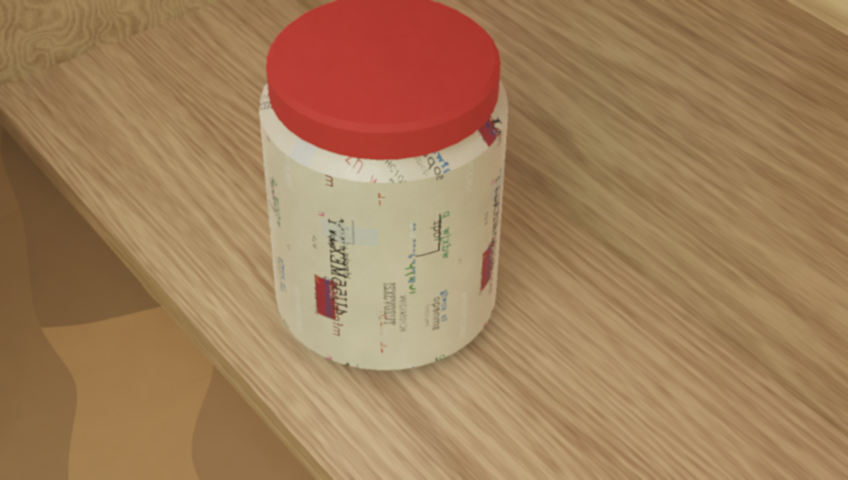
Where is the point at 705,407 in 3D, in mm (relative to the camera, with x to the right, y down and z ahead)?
(104, 62, 504)

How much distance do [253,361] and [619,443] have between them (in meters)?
0.141

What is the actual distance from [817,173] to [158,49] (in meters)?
0.347

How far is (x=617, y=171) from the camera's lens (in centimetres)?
53.8

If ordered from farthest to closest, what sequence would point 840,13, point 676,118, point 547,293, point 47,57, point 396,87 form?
point 47,57 > point 547,293 > point 676,118 > point 396,87 > point 840,13

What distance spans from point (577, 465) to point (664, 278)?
0.097m

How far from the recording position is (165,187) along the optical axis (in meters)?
0.592

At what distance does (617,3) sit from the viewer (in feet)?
1.624

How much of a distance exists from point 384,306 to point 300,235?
0.040 metres

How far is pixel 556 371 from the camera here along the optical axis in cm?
51.6

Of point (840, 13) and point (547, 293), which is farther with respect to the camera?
point (547, 293)

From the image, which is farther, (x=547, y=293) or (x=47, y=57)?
(x=47, y=57)

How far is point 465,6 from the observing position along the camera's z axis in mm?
575

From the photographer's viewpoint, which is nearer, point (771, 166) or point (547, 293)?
point (771, 166)

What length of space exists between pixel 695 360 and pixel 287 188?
0.566 ft

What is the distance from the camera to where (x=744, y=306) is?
0.510m

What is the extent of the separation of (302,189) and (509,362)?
11.4 cm

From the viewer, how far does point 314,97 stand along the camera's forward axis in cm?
44.6

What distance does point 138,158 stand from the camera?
0.606 m

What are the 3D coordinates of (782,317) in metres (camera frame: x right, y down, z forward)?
(0.130, 0.028, 0.495)

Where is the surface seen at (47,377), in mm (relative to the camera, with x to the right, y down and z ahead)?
(-146, 53, 527)

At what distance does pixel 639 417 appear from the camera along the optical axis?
0.500 m

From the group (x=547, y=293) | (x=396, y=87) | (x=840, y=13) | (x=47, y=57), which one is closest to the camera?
(x=840, y=13)
